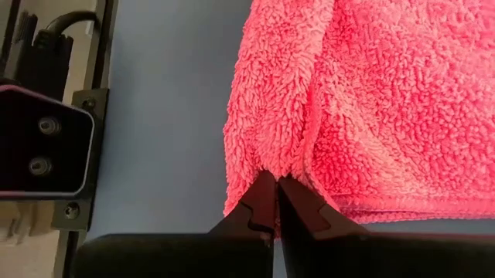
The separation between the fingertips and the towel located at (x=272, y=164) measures 15 mm.
